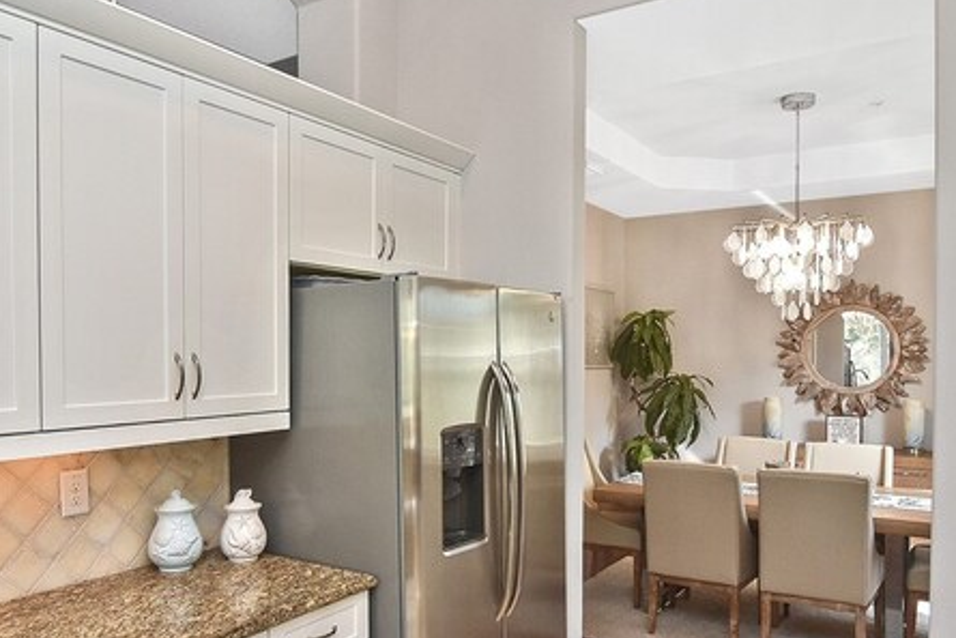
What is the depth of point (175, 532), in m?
2.182
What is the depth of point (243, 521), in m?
2.291
